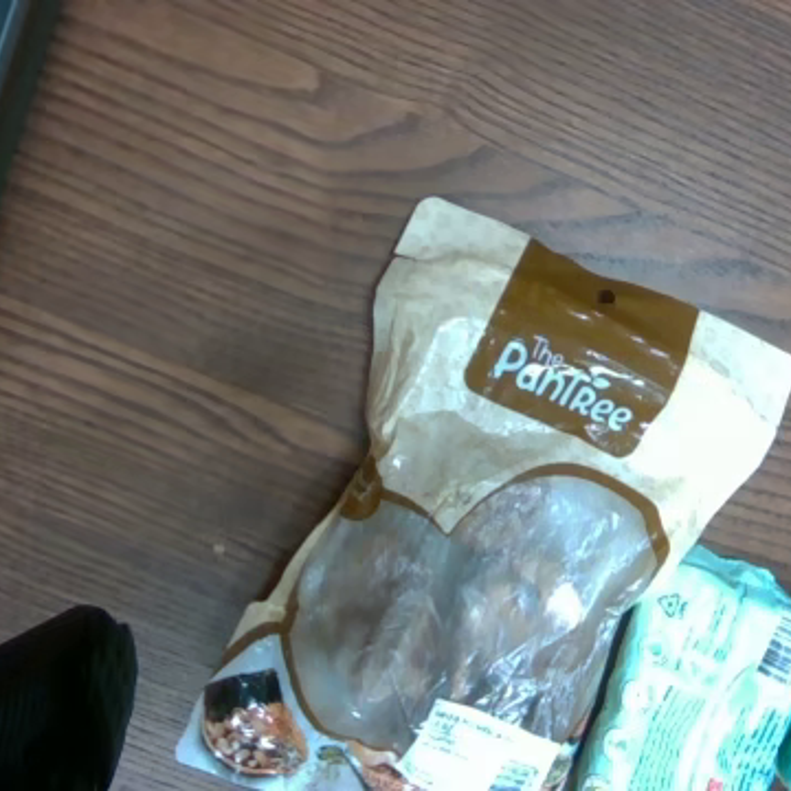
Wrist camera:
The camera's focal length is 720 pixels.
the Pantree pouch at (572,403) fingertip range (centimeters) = 16.3
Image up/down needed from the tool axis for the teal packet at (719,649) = down
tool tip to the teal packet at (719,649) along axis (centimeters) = 13.0
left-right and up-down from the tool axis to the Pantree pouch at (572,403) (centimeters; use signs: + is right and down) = +3.6, +4.0
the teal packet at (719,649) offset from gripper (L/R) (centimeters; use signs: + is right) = +9.5
